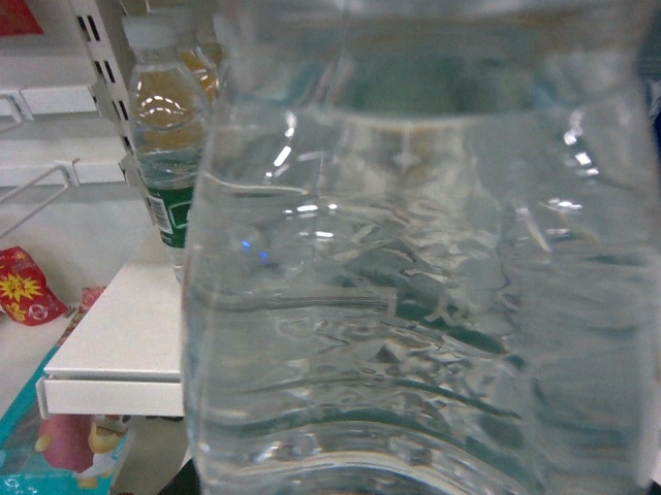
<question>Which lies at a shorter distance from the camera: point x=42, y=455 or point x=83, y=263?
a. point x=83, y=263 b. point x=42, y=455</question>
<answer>b</answer>
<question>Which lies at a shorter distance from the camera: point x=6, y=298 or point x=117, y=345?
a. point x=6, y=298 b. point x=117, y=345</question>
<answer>b</answer>
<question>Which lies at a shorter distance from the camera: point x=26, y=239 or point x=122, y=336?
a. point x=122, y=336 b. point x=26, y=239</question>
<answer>a</answer>
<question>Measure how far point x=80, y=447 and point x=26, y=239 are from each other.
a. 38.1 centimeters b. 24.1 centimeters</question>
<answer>a</answer>
